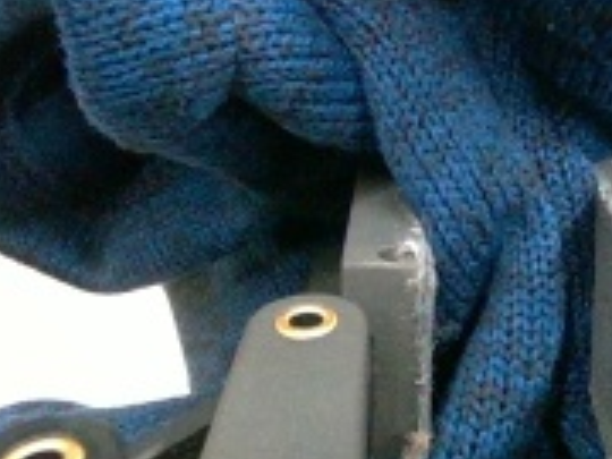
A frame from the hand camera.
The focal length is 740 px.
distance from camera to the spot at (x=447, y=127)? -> Somewhere near 8.5 cm.
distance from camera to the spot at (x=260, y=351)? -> Somewhere near 6.9 cm.
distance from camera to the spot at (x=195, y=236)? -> Somewhere near 10.9 cm.
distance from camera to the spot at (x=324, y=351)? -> Somewhere near 6.8 cm.
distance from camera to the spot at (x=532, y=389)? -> Somewhere near 8.6 cm.
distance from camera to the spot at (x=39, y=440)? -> Somewhere near 6.4 cm.
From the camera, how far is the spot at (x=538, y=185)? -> Approximately 8.8 cm.
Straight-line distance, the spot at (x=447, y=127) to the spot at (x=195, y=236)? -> Best guess: 4.2 cm.
